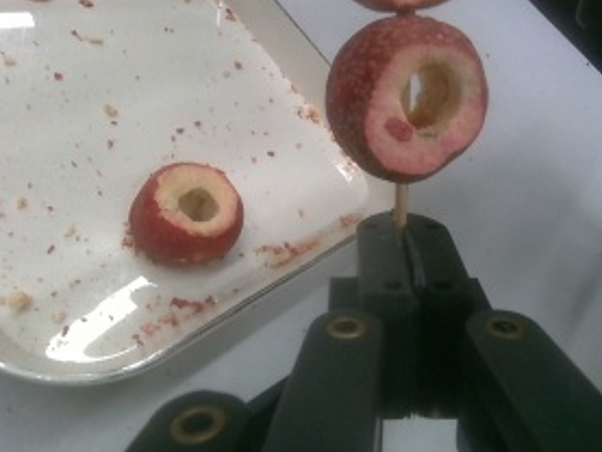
Which would the camera see as farther away: point (277, 142) or point (68, 300)? Use a full sentence.
From the camera's viewpoint, the farther of point (277, 142) and point (68, 300) is point (277, 142).
How far do you reckon point (277, 142) is from point (492, 242)? Use a full sentence.
Point (277, 142) and point (492, 242) are 11.1 cm apart.
Work out how far point (572, 29) is from the camera's viewpoint. Use a full sentence.
The depth of point (572, 29) is 40.4 cm.
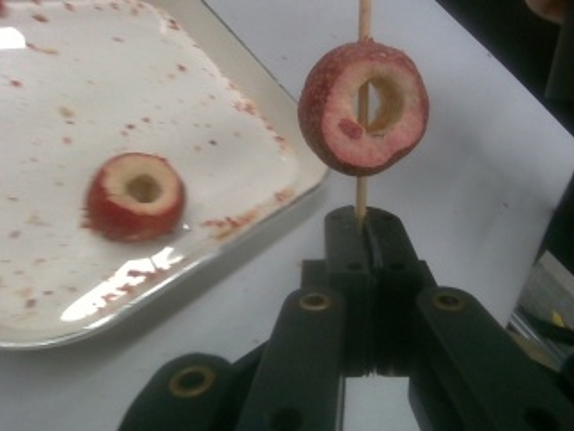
Which would the camera see as farther away: point (408, 173) or point (121, 47)? Use a full sentence.
From the camera's viewpoint, the farther of point (408, 173) and point (121, 47) is point (408, 173).
How far do you reckon point (478, 279) is from point (121, 47)? Use a full sentence.
Point (478, 279) and point (121, 47) are 21.5 cm apart.
Work out how far point (26, 221) is from the camera's viewpoint. Use a full sentence.
The depth of point (26, 221) is 12.9 cm.
